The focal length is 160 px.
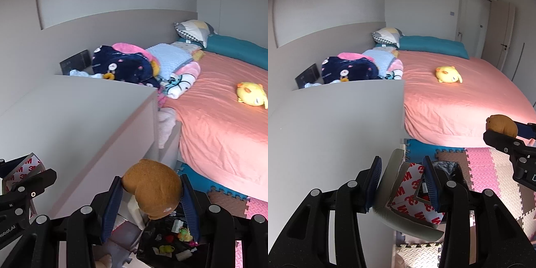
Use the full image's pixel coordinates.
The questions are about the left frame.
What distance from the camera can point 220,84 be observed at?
900mm

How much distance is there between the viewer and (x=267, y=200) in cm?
65.8

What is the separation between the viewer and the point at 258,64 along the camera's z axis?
1.186m

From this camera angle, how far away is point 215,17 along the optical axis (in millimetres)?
1824

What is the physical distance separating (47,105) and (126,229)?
0.784 meters

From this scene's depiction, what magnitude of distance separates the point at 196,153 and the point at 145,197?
776 millimetres

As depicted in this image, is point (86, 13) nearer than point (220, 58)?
Yes

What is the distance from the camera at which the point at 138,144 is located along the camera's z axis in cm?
38.9

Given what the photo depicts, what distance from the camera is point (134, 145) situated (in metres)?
0.372

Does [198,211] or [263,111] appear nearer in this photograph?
[198,211]

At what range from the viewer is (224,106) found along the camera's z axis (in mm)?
732

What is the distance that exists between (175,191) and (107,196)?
0.044m

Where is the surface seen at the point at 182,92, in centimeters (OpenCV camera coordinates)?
(25.8, -22.9, 80.0)

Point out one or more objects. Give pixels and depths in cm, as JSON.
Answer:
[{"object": "yellow plush toy", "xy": [251, 93], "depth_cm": 67.6}, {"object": "pink sheet", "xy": [264, 132], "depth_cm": 57.3}, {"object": "black trash bag", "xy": [170, 249], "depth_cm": 64.6}]

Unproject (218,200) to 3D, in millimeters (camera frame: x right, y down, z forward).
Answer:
(523, 419, 811)

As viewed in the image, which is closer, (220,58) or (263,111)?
(263,111)

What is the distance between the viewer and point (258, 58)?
1149mm

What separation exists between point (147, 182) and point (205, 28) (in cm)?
200.5
